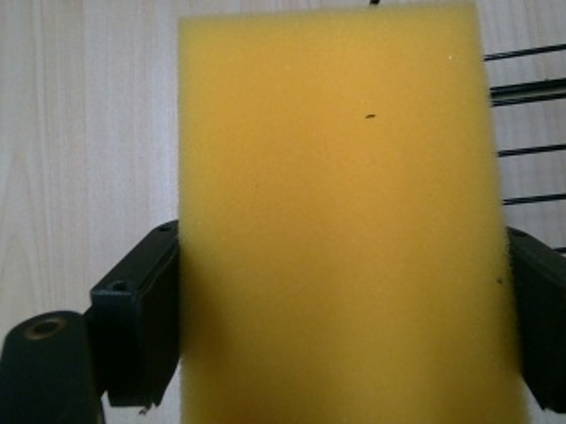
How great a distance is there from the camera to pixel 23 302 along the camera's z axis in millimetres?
184

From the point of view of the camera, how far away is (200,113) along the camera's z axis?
0.08 meters

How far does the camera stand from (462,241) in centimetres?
7.3

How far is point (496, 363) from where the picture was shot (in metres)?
0.07

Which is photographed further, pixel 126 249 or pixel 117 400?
pixel 126 249

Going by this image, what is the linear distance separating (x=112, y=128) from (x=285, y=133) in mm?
143

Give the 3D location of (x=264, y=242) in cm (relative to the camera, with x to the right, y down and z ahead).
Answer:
(-0.4, 0.6, 7.6)

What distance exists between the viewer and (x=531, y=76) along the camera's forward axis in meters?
0.16

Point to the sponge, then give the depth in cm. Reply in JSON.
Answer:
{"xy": [338, 219], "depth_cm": 7.5}

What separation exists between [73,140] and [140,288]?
0.16m

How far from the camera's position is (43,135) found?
195 mm

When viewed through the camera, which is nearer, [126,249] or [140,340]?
[140,340]

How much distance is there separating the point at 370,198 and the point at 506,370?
1.66 inches

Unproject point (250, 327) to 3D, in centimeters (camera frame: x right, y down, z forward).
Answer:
(-0.6, 2.2, 7.5)

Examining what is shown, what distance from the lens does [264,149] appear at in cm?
7.7

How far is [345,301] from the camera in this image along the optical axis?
0.07m

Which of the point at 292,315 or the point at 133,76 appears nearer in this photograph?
the point at 292,315
